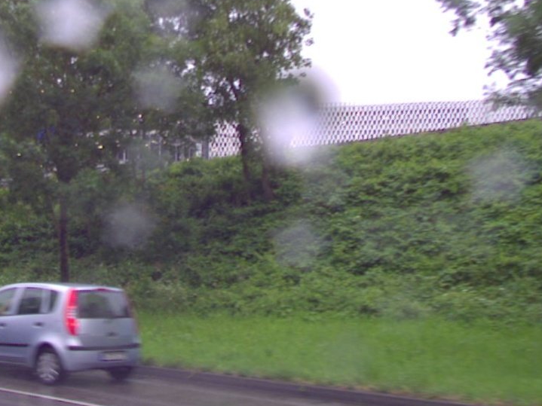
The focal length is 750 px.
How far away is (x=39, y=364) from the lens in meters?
10.6

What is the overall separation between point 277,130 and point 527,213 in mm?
8633

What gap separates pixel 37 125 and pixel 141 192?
2944 mm

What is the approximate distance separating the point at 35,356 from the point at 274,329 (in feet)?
21.5

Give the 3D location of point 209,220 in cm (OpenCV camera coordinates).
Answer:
(-226, 60, 2799)

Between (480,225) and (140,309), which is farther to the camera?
(480,225)

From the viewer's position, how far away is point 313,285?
19193mm

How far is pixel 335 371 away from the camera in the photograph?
37.8 ft

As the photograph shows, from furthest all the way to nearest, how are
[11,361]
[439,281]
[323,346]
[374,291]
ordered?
[439,281] > [374,291] > [323,346] > [11,361]

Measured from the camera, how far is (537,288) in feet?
60.1

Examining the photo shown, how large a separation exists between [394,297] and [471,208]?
5.11m

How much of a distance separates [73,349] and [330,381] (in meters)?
3.65

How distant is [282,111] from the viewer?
26.8m

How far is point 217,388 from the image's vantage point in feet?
37.9

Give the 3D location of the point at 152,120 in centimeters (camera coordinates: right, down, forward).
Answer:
(-331, -228, 2111)

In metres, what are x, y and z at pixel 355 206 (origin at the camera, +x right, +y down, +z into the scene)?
(2.55, 0.15, 24.95)

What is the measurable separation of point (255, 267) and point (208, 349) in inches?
403

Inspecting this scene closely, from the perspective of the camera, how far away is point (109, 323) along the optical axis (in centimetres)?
989

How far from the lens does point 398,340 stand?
48.2 feet

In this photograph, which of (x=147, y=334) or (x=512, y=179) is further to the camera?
(x=512, y=179)

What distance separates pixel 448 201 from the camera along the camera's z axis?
77.3 ft

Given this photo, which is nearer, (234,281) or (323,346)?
(323,346)

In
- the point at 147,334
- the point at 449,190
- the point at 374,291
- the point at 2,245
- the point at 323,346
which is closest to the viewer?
the point at 147,334
